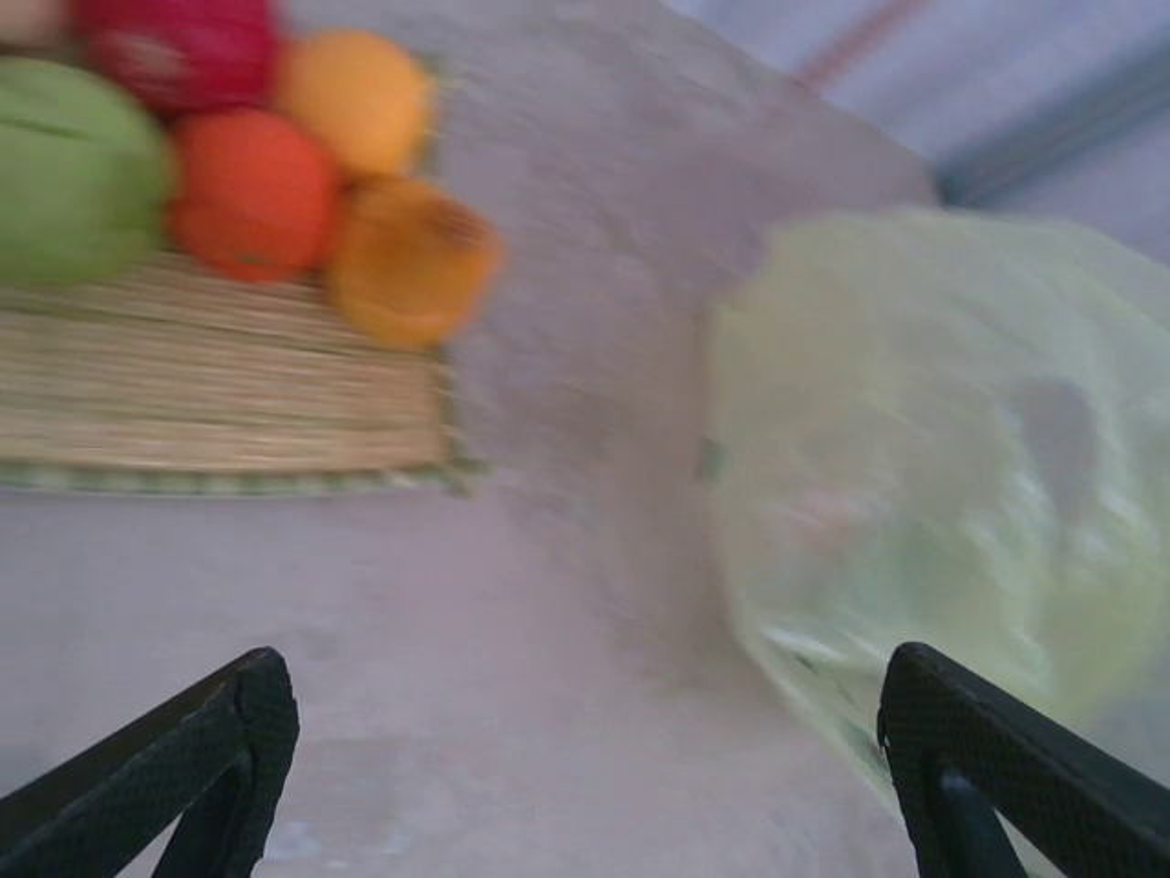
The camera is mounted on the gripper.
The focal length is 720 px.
Prompt: i need the depth for the orange fruit at 258,205
[a] 24 centimeters
[b] 14 centimeters
[c] 42 centimeters
Response: a

Prompt: Can I get the width of the orange fruit at 258,205?
[a] 14 centimeters
[b] 9 centimeters
[c] 5 centimeters
[d] 3 centimeters
Response: c

Prompt: How much distance separates the camera from the green fruit at 86,165?
[a] 36 centimeters
[b] 20 centimeters
Response: b

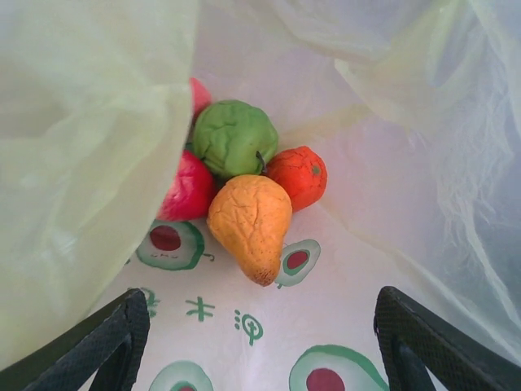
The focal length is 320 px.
Prompt: i need the depth for the green fruit at 232,129
[a] 214 centimeters
[b] 25 centimeters
[c] 105 centimeters
[d] 52 centimeters
Response: b

Prompt: Can I get the width of the green fruit at 232,129?
[a] 7 centimeters
[b] 3 centimeters
[c] 13 centimeters
Response: a

Prompt: How much distance separates the camera from the glossy red fruit at 187,201?
[a] 39 centimeters
[b] 24 centimeters
Response: b

